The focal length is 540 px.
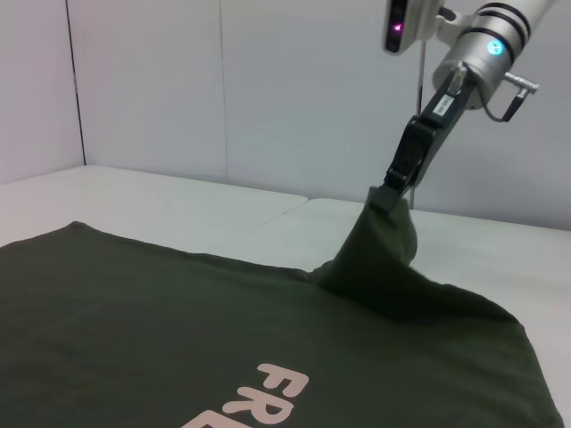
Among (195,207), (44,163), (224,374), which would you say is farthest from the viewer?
(44,163)

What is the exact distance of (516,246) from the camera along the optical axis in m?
0.71

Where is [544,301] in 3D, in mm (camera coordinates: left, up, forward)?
(-271, -87, 561)

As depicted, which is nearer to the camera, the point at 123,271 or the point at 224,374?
the point at 224,374

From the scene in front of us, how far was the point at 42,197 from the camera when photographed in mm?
936

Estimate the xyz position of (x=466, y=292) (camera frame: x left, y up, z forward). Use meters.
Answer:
(-0.180, -0.072, 0.527)

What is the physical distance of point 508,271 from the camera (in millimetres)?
635

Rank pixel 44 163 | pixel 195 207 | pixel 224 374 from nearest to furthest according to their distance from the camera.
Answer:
pixel 224 374 < pixel 195 207 < pixel 44 163

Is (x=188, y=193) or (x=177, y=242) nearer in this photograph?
(x=177, y=242)

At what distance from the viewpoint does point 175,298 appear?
0.57 m

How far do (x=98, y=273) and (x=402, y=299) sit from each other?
346 millimetres

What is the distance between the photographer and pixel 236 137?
973 millimetres

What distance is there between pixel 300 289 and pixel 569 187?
0.43 m

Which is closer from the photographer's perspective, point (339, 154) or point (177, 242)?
point (177, 242)

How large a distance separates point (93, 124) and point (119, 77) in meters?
0.13

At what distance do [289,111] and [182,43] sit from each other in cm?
23.3

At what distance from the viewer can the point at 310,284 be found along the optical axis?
0.58 meters

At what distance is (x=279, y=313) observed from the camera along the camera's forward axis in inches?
21.07

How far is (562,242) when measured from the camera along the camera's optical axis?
2.377ft

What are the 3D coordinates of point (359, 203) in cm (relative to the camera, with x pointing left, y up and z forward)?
(-13.3, 2.2, 89.4)

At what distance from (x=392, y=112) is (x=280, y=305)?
1.334ft

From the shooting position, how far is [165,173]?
1079mm

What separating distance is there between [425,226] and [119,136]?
0.64 metres
